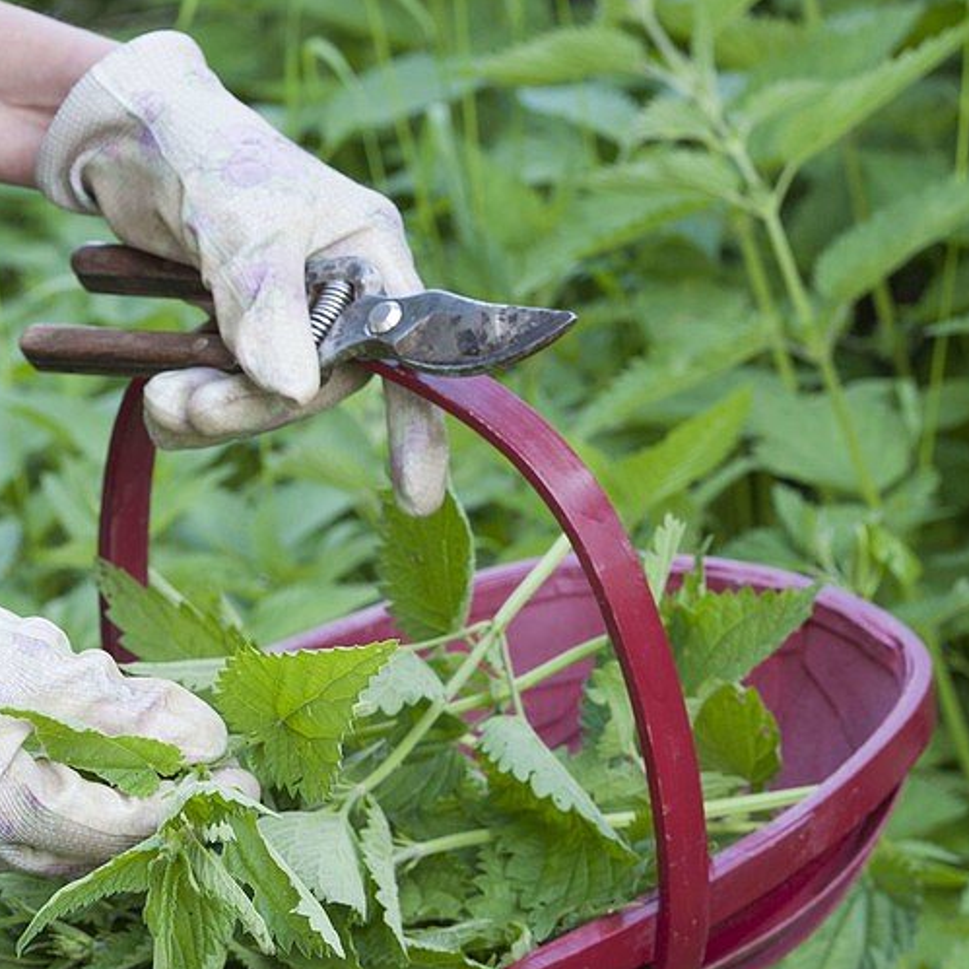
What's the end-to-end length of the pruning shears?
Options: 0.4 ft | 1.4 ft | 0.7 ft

0.7 ft

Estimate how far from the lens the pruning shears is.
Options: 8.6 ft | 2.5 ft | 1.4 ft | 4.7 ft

4.7 ft

